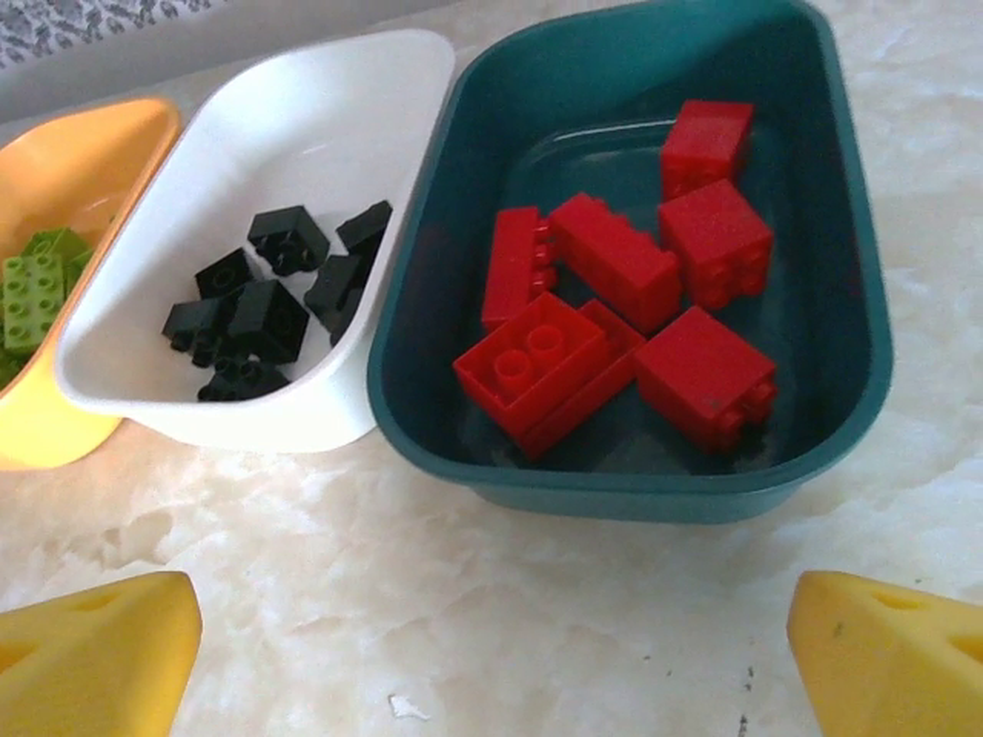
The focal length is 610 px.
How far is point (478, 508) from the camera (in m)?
0.246
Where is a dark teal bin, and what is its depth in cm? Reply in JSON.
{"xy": [564, 108], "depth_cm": 32.4}
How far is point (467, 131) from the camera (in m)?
0.291
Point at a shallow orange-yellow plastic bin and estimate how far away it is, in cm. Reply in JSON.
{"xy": [77, 172], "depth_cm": 42.8}
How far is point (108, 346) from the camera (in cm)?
29.2
